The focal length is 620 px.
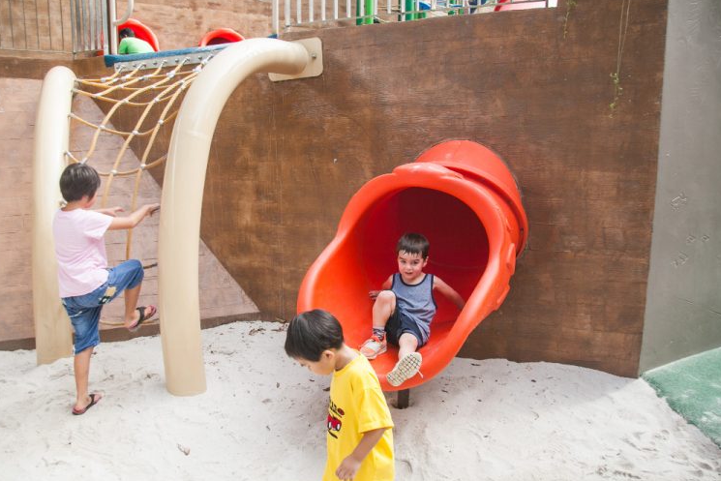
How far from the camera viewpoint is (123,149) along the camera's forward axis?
412cm

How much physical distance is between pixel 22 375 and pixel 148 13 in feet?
17.6

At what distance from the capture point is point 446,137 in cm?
394

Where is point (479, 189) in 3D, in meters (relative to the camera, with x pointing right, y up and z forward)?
(0.61, 0.26, 3.16)

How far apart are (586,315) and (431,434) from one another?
1233mm

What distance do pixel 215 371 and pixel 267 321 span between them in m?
1.02

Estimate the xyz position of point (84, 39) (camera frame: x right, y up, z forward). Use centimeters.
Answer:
(-250, 183, 563)

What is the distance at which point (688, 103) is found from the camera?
11.6 ft

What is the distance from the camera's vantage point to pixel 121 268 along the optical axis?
3288mm

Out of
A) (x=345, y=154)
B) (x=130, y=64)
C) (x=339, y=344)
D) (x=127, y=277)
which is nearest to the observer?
(x=339, y=344)

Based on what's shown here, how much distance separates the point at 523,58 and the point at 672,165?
1045 millimetres

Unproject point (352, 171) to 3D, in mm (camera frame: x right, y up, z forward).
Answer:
(-53, 475, 4291)

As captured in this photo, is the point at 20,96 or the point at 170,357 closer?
the point at 170,357

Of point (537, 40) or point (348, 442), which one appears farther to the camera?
point (537, 40)

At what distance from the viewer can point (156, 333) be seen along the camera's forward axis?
4.68 meters

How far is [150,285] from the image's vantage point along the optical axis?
15.4ft

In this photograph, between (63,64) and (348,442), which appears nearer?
(348,442)

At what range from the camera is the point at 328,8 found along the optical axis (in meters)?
8.28

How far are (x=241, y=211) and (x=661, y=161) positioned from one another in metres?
2.92

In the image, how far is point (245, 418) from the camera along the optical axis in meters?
3.34

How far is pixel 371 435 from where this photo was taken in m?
1.90

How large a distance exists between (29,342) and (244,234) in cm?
171

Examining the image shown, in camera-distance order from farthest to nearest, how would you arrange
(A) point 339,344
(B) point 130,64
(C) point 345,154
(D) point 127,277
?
(B) point 130,64 → (C) point 345,154 → (D) point 127,277 → (A) point 339,344
